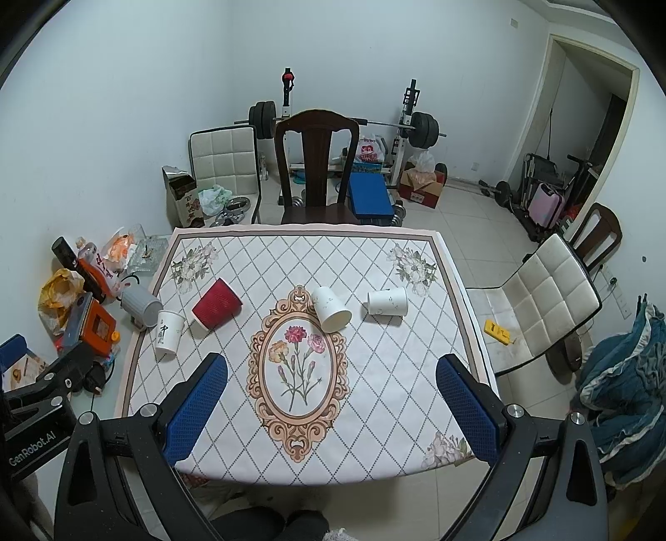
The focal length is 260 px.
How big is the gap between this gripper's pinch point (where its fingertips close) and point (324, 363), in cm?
43.6

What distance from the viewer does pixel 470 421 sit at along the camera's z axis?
0.077m

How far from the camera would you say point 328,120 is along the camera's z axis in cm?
109.6

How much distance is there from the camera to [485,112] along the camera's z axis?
1.861 metres

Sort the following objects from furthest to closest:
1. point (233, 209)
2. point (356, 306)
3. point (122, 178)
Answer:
1. point (233, 209)
2. point (122, 178)
3. point (356, 306)

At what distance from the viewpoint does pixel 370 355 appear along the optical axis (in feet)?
1.836

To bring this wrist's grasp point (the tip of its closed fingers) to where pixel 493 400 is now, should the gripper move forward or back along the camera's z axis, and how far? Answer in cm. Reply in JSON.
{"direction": "back", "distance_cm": 5.6}

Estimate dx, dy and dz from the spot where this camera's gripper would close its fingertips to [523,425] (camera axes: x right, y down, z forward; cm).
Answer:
(6.3, 1.1, -7.2)

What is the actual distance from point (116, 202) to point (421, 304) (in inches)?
44.00

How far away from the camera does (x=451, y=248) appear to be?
189.4cm

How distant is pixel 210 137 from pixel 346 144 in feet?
4.558

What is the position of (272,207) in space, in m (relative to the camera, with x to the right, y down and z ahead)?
(-0.482, -0.612, 2.010)

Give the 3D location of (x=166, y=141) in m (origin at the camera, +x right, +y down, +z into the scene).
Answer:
(-0.831, -0.713, 0.957)

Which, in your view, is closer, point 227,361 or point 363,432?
point 363,432

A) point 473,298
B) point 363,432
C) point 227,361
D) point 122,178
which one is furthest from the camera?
point 473,298

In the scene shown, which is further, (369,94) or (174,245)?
(369,94)

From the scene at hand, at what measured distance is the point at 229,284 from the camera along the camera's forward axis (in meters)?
0.653

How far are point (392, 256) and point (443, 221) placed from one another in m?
1.664

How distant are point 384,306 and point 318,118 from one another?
1.015 meters

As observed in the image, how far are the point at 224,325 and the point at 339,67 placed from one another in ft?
7.359

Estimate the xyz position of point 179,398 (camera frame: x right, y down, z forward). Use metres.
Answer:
(-0.057, 0.044, 0.077)

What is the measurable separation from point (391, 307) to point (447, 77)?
95.70 inches

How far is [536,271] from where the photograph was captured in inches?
34.48

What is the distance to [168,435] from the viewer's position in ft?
0.201

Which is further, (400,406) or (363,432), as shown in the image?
(400,406)

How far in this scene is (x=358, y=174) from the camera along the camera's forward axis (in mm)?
1950

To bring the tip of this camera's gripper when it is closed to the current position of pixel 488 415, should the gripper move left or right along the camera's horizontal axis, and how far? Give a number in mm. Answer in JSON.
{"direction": "right", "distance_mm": 53}
